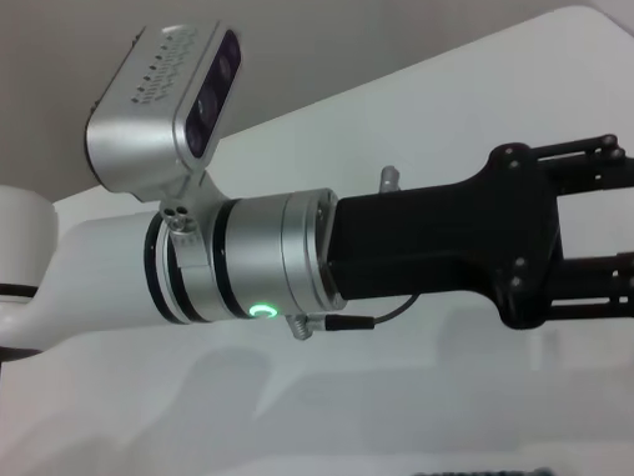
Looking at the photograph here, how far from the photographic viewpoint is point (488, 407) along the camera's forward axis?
17.79 inches

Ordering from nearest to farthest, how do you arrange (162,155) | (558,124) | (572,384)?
(162,155), (572,384), (558,124)

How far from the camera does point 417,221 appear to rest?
0.308 m

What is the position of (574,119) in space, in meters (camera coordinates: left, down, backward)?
(-0.208, -0.096, -0.613)

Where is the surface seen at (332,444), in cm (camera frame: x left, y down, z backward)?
(-1.0, 12.7, -46.6)

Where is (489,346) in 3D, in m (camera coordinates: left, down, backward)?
(-0.110, 0.069, -0.482)

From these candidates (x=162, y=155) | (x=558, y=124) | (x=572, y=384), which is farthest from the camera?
(x=558, y=124)

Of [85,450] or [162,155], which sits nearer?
[162,155]

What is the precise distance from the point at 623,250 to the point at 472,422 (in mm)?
161

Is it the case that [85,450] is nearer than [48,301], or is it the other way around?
[48,301]

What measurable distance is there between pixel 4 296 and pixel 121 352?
0.723ft

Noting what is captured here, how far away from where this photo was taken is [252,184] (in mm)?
678

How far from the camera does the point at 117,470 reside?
0.501 meters

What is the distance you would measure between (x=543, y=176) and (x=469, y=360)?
204 millimetres

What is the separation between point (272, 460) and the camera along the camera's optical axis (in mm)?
471

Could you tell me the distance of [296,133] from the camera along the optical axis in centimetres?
71.5

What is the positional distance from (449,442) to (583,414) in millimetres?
77

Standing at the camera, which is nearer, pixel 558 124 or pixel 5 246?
pixel 5 246

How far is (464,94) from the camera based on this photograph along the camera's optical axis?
0.680m

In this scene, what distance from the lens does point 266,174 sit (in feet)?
2.239

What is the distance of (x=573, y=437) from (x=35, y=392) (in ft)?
1.256

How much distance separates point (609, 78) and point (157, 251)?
0.457m

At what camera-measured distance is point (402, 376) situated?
1.594ft
